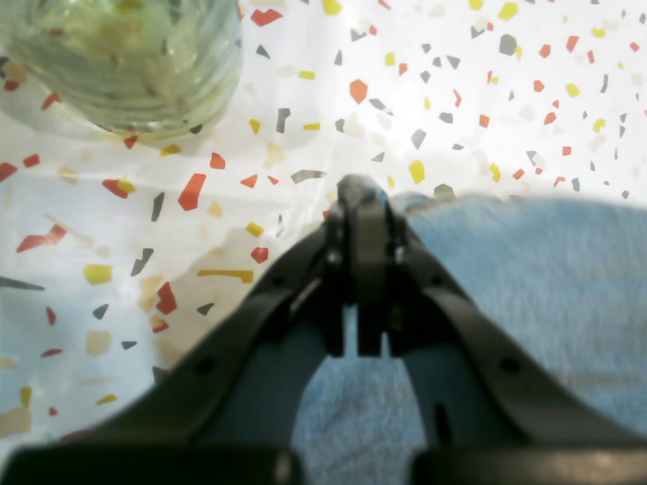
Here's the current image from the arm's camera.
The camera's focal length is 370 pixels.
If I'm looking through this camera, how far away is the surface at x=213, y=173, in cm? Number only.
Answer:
20.9
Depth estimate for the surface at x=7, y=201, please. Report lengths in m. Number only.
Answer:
0.198
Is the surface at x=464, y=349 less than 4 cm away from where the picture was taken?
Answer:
No.
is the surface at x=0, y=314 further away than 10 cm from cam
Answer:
Yes.
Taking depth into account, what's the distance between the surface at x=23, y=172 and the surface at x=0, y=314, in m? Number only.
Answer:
0.072
